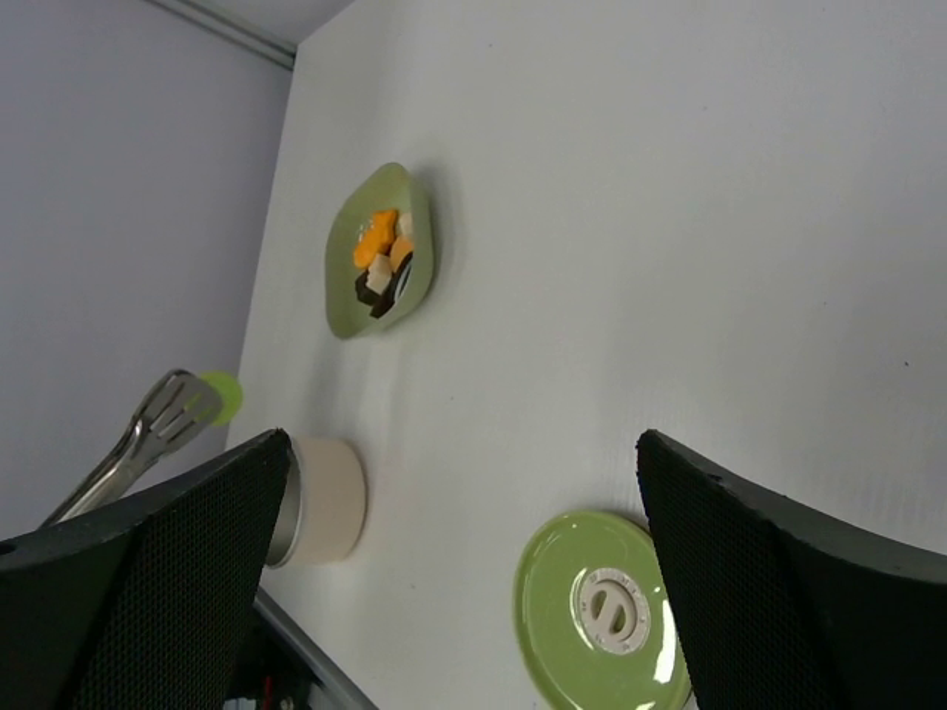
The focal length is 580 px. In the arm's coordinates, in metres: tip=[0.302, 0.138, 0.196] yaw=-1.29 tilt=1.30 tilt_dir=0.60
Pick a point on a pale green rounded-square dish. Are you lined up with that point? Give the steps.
Pale green rounded-square dish: at (389, 188)
Going straight down, the gripper lands at: (758, 478)
Error right in the picture ≈ -0.279 m
Error up in the picture ≈ 0.273 m
Picture right, in the arm's axes = (cos(yaw), sin(yaw)) = (cos(-1.29), sin(-1.29)) = (0.277, -0.961)
Picture up, in the arm's axes = (-sin(yaw), cos(yaw)) = (0.961, 0.277)
Move = error right * picture right + error up * picture up = -0.279 * (0.277, -0.961) + 0.273 * (0.961, 0.277) = (0.185, 0.344) m
Goal = tip + move = (0.302, 0.138) + (0.185, 0.344) = (0.487, 0.482) m
Length of the move = sqrt(0.185^2 + 0.344^2) = 0.391 m
Lined up (within 0.02 m)? 0.391 >= 0.02, so no
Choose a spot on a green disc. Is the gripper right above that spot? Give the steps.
Green disc: at (597, 636)
Going straight down, the gripper lands at: (758, 478)
Error right in the picture ≈ -0.093 m
Error up in the picture ≈ -0.077 m
Picture right, in the arm's axes = (cos(yaw), sin(yaw)) = (cos(-1.29), sin(-1.29)) = (0.277, -0.961)
Picture up, in the arm's axes = (-sin(yaw), cos(yaw)) = (0.961, 0.277)
Move = error right * picture right + error up * picture up = -0.093 * (0.277, -0.961) + (-0.077) * (0.961, 0.277) = (-0.100, 0.068) m
Goal = tip + move = (0.302, 0.138) + (-0.100, 0.068) = (0.202, 0.206) m
Length of the move = sqrt((-0.100)^2 + 0.068^2) = 0.121 m
Lined up (within 0.02 m)? 0.121 >= 0.02, so no
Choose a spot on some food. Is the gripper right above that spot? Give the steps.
Food: at (382, 255)
Going straight down, the gripper lands at: (758, 478)
Error right in the picture ≈ -0.300 m
Error up in the picture ≈ 0.217 m
Picture right, in the arm's axes = (cos(yaw), sin(yaw)) = (cos(-1.29), sin(-1.29)) = (0.277, -0.961)
Picture up, in the arm's axes = (-sin(yaw), cos(yaw)) = (0.961, 0.277)
Move = error right * picture right + error up * picture up = -0.300 * (0.277, -0.961) + 0.217 * (0.961, 0.277) = (0.125, 0.348) m
Goal = tip + move = (0.302, 0.138) + (0.125, 0.348) = (0.427, 0.486) m
Length of the move = sqrt(0.125^2 + 0.348^2) = 0.370 m
Lined up (within 0.02 m)? 0.370 >= 0.02, so no
